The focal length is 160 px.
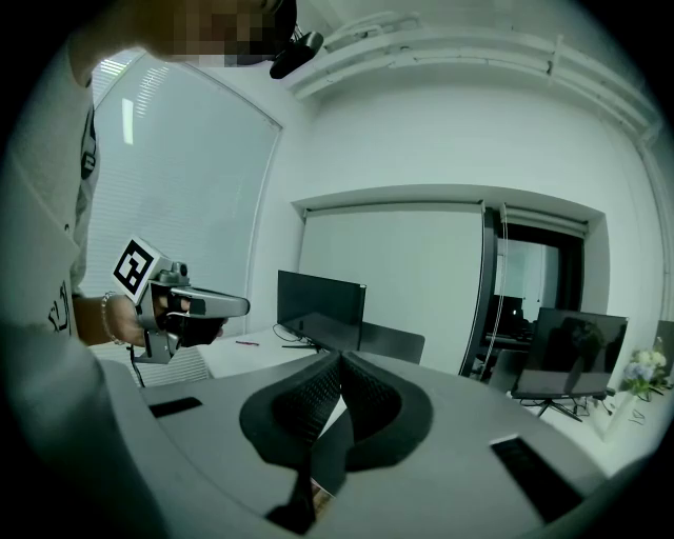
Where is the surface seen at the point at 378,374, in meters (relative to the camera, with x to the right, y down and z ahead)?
(0.020, 0.054, 0.073)

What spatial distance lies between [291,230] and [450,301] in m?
1.30

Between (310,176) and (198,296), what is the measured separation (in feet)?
4.32

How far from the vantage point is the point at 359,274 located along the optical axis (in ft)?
3.59

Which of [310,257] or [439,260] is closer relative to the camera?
[439,260]

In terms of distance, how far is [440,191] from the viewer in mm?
785

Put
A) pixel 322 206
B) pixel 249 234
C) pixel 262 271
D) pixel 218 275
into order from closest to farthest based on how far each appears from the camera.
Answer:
pixel 218 275
pixel 249 234
pixel 262 271
pixel 322 206

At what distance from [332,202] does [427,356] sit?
1273 mm

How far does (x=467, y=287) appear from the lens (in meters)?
0.77

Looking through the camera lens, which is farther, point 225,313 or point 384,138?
point 384,138

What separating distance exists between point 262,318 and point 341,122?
72.05 inches

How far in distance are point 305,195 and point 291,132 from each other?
664mm

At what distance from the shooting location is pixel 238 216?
0.95 m

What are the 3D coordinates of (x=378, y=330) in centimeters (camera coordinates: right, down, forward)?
(20.3, 31.0, 77.8)

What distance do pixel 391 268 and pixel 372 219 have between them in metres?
0.38

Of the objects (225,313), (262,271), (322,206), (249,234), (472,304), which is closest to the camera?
(225,313)

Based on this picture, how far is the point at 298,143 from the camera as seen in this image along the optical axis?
122.0 centimetres

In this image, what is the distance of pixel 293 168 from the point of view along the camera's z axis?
4.042ft

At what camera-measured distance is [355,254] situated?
1.12 meters

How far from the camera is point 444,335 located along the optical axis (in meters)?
0.80

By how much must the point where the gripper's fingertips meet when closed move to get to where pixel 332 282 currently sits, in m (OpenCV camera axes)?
(-0.027, 0.009, 0.661)

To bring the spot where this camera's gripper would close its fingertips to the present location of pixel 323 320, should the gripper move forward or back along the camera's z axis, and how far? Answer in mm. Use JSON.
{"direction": "forward", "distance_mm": 708}

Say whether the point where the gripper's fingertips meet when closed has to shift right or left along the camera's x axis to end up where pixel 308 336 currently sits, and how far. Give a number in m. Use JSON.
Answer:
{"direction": "left", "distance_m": 0.179}

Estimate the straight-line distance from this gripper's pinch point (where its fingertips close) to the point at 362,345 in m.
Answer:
0.80

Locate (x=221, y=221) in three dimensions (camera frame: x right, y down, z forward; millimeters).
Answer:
(-751, -310, 857)

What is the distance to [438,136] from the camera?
29.04 inches
